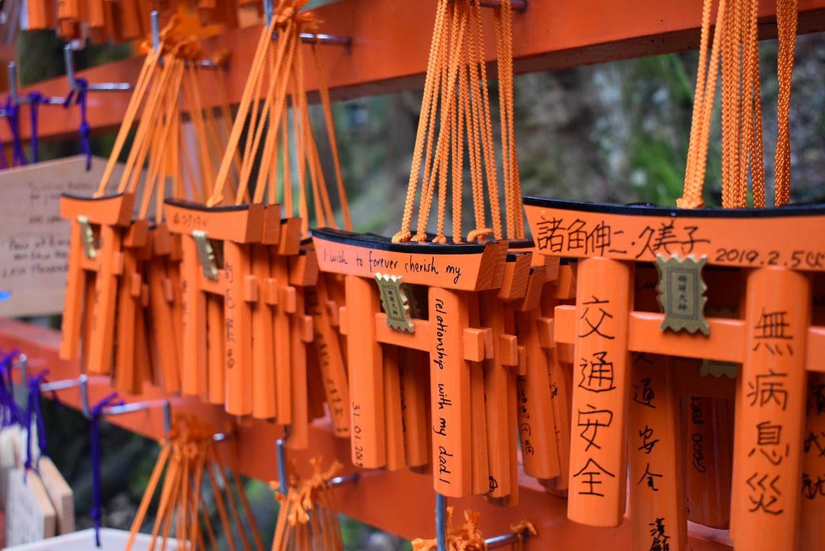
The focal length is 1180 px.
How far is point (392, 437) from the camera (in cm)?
65.5
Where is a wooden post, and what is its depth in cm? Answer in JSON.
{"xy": [600, 393], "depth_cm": 54.5}
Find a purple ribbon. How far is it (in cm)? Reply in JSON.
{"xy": [40, 420], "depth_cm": 98.6}
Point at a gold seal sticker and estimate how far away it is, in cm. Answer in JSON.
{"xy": [682, 293], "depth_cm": 52.6}
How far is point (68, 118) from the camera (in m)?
1.065
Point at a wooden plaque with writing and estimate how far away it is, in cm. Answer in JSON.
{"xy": [28, 510], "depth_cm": 97.8}
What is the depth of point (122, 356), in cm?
82.6
